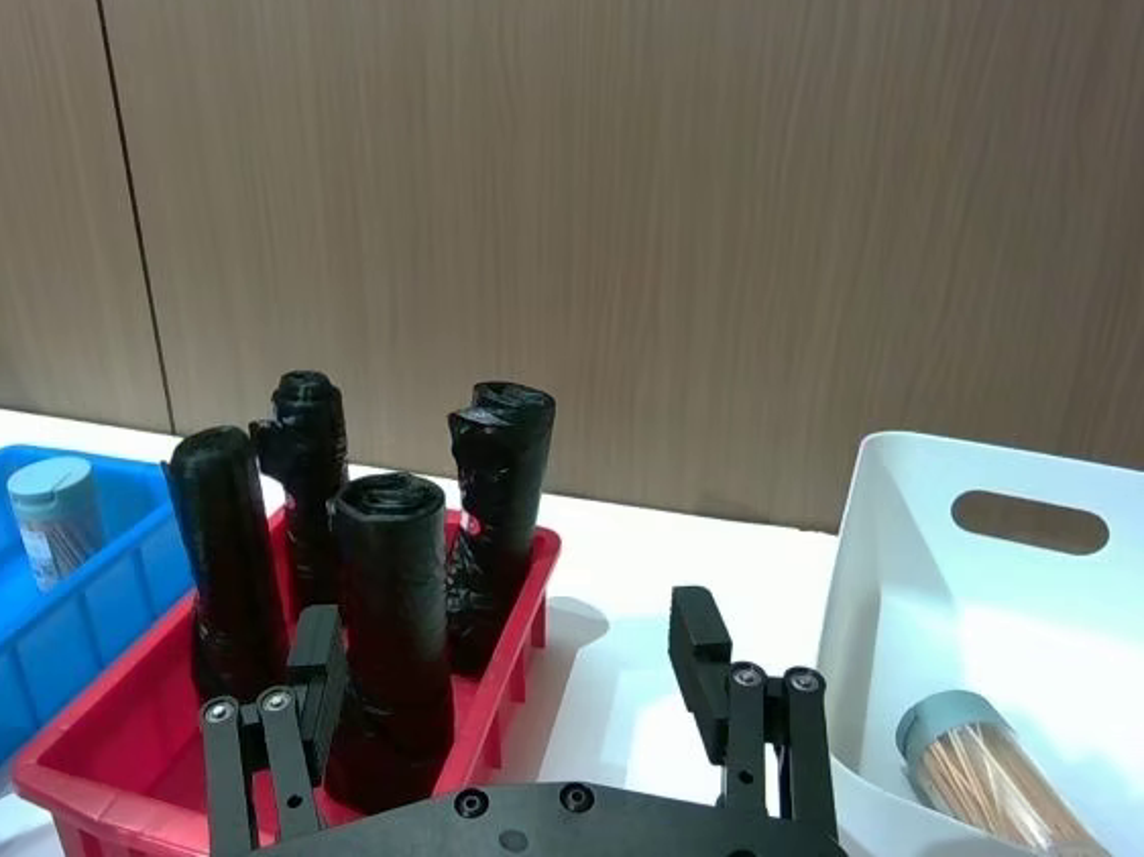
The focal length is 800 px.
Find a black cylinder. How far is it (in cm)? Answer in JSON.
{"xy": [241, 642], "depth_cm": 39.4}
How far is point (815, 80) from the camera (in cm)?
49.9
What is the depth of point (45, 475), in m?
0.51
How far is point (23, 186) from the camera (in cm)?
71.9
